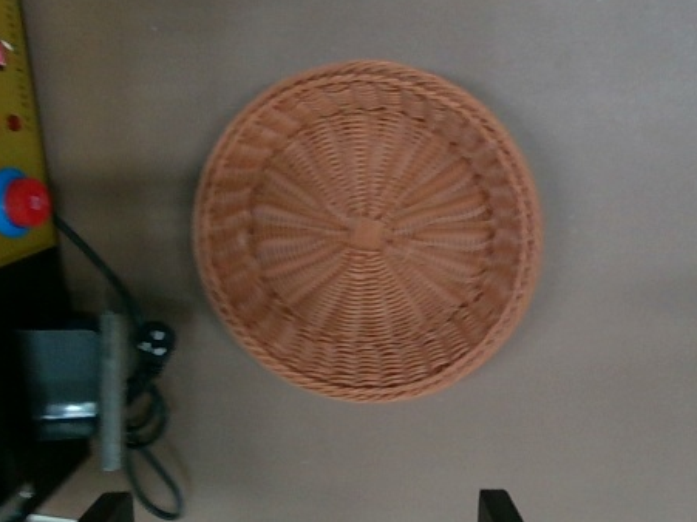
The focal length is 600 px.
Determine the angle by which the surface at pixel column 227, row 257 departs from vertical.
42°
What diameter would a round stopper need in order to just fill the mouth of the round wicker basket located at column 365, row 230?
27 centimetres
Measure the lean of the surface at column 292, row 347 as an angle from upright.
43°
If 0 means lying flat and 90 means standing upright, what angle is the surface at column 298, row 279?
1°
